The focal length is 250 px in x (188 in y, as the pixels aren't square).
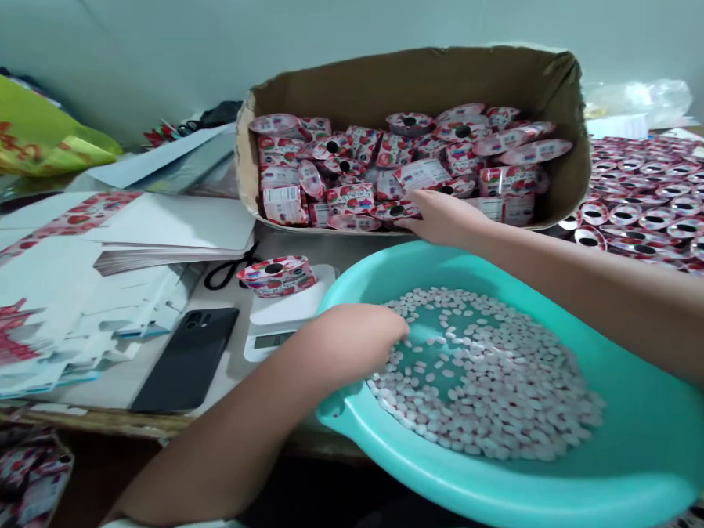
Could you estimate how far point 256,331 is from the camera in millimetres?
336

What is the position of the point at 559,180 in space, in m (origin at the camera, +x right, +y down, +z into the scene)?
(0.328, -0.175, 0.375)

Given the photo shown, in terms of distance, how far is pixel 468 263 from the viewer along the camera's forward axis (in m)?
0.333

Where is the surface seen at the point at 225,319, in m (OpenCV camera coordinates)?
(-0.189, 0.110, 0.380)

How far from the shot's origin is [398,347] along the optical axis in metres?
0.304

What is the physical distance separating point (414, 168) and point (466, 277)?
254 millimetres

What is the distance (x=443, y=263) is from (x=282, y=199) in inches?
11.93

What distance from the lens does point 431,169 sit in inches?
16.18

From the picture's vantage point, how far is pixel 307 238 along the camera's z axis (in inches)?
20.58

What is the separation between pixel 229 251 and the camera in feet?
1.344

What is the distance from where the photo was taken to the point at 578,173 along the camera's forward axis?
32.8 centimetres

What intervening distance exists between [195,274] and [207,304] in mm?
86

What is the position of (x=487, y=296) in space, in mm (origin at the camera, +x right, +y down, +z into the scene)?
(199, 64, 348)

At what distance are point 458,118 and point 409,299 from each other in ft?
1.345

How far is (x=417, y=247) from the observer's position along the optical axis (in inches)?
12.49

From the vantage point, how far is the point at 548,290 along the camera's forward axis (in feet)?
0.739

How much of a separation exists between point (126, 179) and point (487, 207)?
72.4 cm
